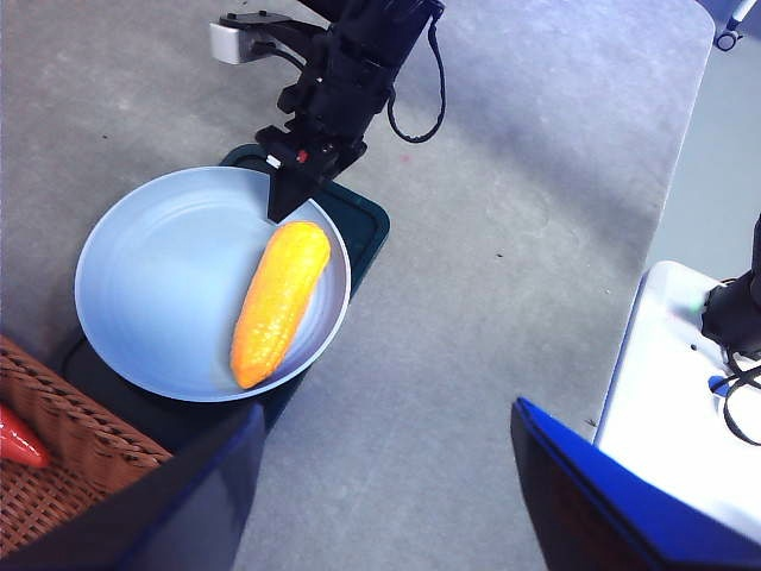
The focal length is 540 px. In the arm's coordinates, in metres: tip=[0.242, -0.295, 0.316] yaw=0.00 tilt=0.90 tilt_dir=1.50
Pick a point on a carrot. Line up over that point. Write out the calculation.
Carrot: at (18, 439)
Where the gripper would land: (354, 547)
Gap right in the picture: about -0.216 m
Gap up in the picture: about 0.055 m
Picture right, in the arm's axes = (cos(yaw), sin(yaw)) = (cos(0.00), sin(0.00)) = (1.000, 0.000)
Picture up, in the arm's axes = (-sin(yaw), cos(yaw)) = (0.000, 1.000)
Move = gap right * picture right + gap up * picture up = -0.216 * (1.000, 0.000) + 0.055 * (0.000, 1.000) = (-0.216, 0.055) m
Goal = tip + move = (0.242, -0.295) + (-0.216, 0.055) = (0.026, -0.240) m
Distance to move = sqrt((-0.216)^2 + 0.055^2) = 0.223 m
Lined up before moving (within 0.02 m)? 0.223 >= 0.02, so no
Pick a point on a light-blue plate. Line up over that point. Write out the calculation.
Light-blue plate: at (167, 274)
Where the gripper would land: (354, 547)
Gap right in the picture: about -0.160 m
Gap up in the picture: about 0.198 m
Picture right, in the arm's axes = (cos(yaw), sin(yaw)) = (cos(0.00), sin(0.00)) = (1.000, 0.000)
Picture up, in the arm's axes = (-sin(yaw), cos(yaw)) = (0.000, 1.000)
Move = gap right * picture right + gap up * picture up = -0.160 * (1.000, 0.000) + 0.198 * (0.000, 1.000) = (-0.160, 0.198) m
Goal = tip + move = (0.242, -0.295) + (-0.160, 0.198) = (0.082, -0.097) m
Distance to move = sqrt((-0.160)^2 + 0.198^2) = 0.255 m
Lined up before moving (within 0.02 m)? 0.255 >= 0.02, so no
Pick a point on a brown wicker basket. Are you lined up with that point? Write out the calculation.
Brown wicker basket: at (58, 477)
Where the gripper would land: (354, 547)
Gap right in the picture: about -0.196 m
Gap up in the picture: about 0.037 m
Picture right, in the arm's axes = (cos(yaw), sin(yaw)) = (cos(0.00), sin(0.00)) = (1.000, 0.000)
Picture up, in the arm's axes = (-sin(yaw), cos(yaw)) = (0.000, 1.000)
Move = gap right * picture right + gap up * picture up = -0.196 * (1.000, 0.000) + 0.037 * (0.000, 1.000) = (-0.196, 0.037) m
Goal = tip + move = (0.242, -0.295) + (-0.196, 0.037) = (0.046, -0.258) m
Distance to move = sqrt((-0.196)^2 + 0.037^2) = 0.199 m
Lined up (within 0.02 m)? 0.199 >= 0.02, so no
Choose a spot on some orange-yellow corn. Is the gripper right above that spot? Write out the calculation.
Orange-yellow corn: at (278, 303)
Where the gripper would land: (354, 547)
Gap right in the picture: about -0.065 m
Gap up in the picture: about 0.164 m
Picture right, in the arm's axes = (cos(yaw), sin(yaw)) = (cos(0.00), sin(0.00)) = (1.000, 0.000)
Picture up, in the arm's axes = (-sin(yaw), cos(yaw)) = (0.000, 1.000)
Move = gap right * picture right + gap up * picture up = -0.065 * (1.000, 0.000) + 0.164 * (0.000, 1.000) = (-0.065, 0.164) m
Goal = tip + move = (0.242, -0.295) + (-0.065, 0.164) = (0.177, -0.131) m
Distance to move = sqrt((-0.065)^2 + 0.164^2) = 0.176 m
Lined up (within 0.02 m)? 0.176 >= 0.02, so no
